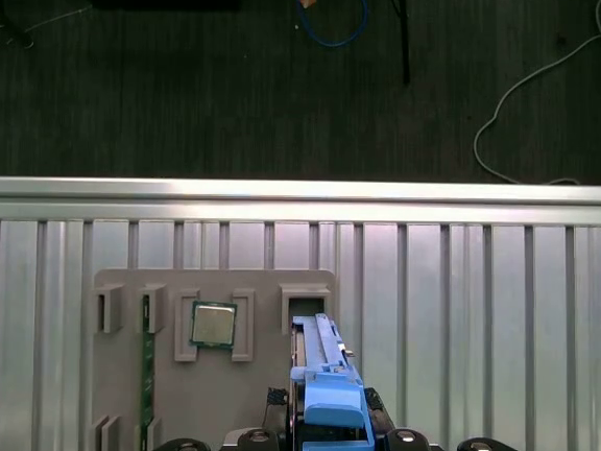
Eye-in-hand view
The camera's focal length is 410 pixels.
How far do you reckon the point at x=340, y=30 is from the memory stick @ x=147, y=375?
116.8 centimeters.

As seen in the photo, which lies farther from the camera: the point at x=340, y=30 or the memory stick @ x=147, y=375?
The point at x=340, y=30.

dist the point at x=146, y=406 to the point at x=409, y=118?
110.6 centimeters.

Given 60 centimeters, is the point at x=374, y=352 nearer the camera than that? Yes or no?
Yes.

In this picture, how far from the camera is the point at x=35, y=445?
34.9 centimeters.

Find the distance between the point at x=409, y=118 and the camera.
123.0 centimeters.

